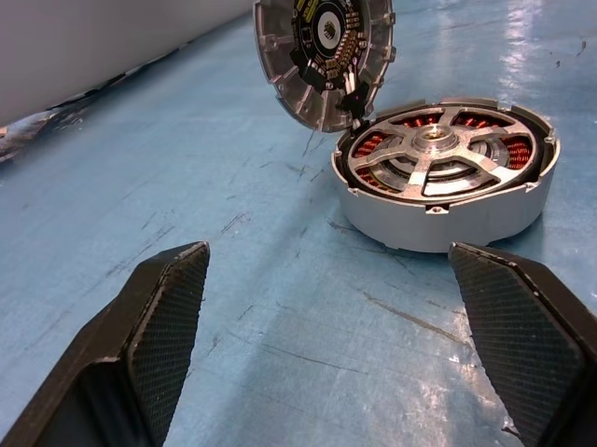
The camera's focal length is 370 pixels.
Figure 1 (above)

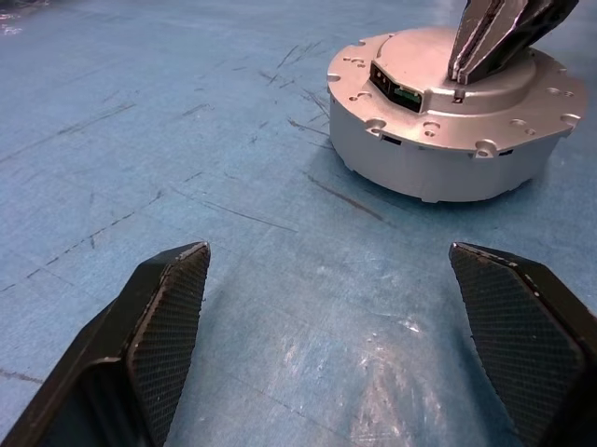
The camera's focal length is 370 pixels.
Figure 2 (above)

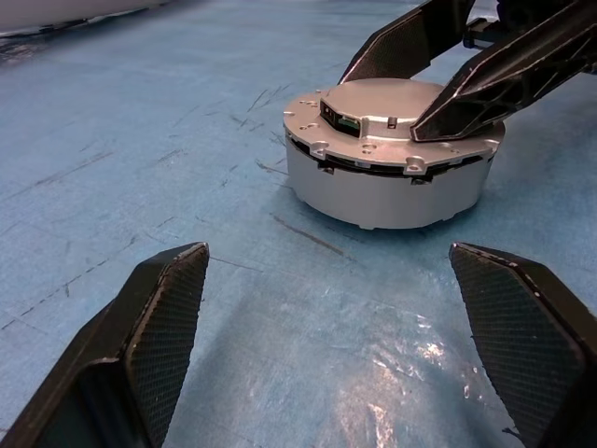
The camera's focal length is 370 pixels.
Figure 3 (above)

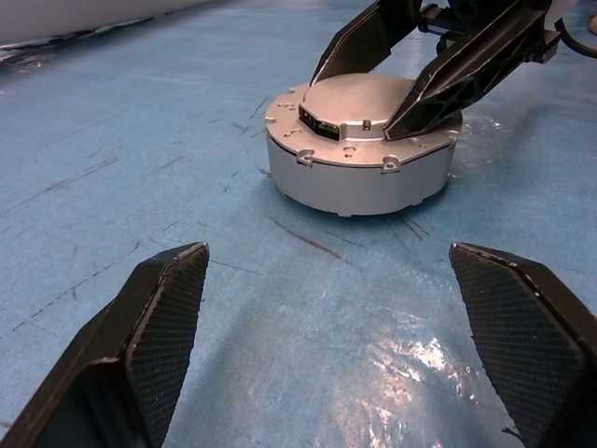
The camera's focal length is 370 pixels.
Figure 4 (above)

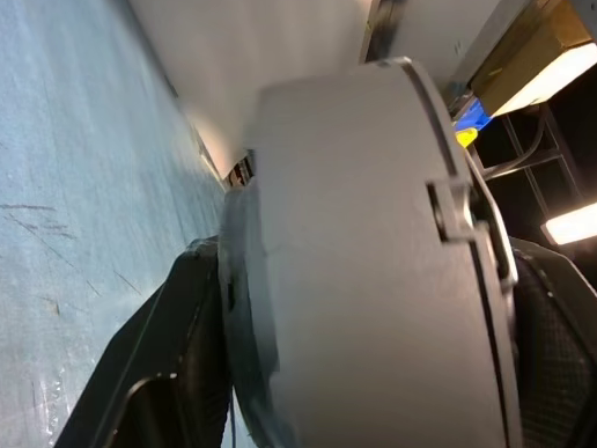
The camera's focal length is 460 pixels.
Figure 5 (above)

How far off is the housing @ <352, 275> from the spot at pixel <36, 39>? 293 mm
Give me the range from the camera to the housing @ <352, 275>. 65 mm
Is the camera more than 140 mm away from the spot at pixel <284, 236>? no
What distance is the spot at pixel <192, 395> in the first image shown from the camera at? 138 mm
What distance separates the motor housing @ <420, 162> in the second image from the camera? 123 mm
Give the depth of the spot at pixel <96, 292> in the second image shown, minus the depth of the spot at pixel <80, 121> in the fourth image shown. -172 mm
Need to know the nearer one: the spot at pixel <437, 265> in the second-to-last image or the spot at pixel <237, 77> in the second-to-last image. the spot at pixel <437, 265> in the second-to-last image
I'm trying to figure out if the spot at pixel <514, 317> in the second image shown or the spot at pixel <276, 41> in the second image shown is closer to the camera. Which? the spot at pixel <514, 317> in the second image shown
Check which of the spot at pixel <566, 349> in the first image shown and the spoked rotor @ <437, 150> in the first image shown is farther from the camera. the spoked rotor @ <437, 150> in the first image shown
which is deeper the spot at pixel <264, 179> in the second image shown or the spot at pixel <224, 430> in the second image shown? the spot at pixel <264, 179> in the second image shown
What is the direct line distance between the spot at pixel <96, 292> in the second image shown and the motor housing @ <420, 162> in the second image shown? 118 mm
